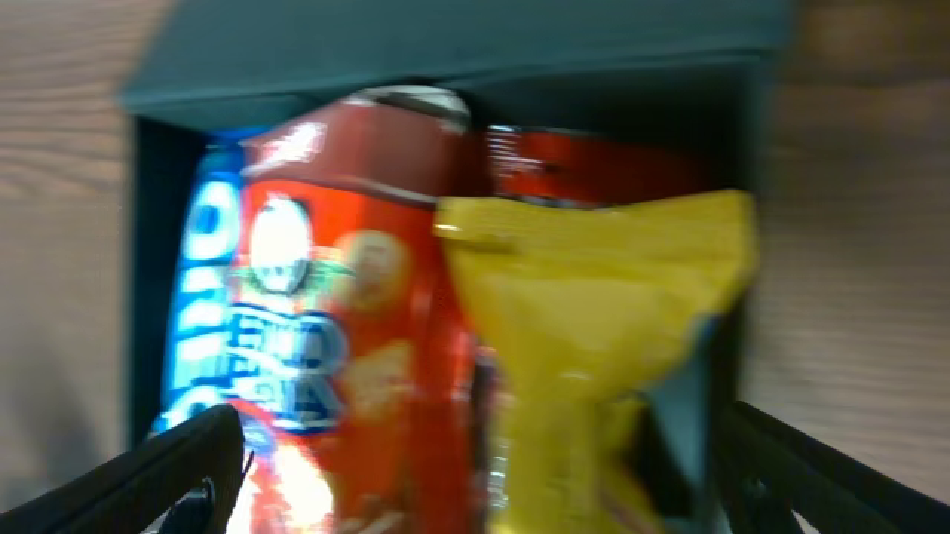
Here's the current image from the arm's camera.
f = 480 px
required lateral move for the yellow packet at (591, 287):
right
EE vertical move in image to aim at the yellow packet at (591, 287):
up
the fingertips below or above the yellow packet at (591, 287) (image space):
below
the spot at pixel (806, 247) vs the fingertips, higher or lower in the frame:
higher
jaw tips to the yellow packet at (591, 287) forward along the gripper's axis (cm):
1.1
